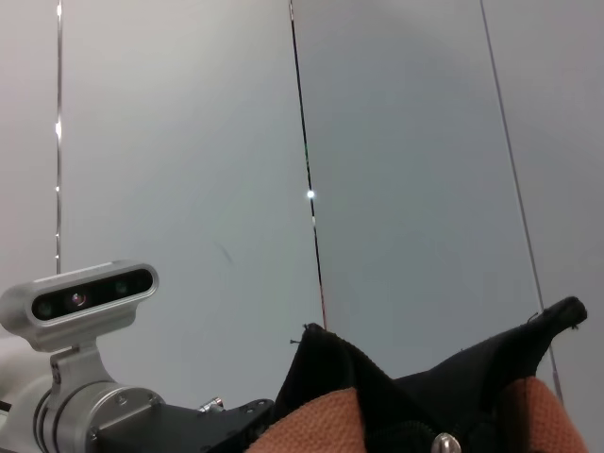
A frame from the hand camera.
(1) Tell me how far into the scene the point at 128,45 sits, measured from the camera. Answer in centimeters.
Solution: 84.8 centimeters
(2) What is the direct line distance between the point at 246,274 and the point at 343,52 (centimeters)?
Solution: 37.3 centimeters
(3) How far does the point at 47,166 sit from the point at 250,125 (centimeters)?
Solution: 30.9 centimeters
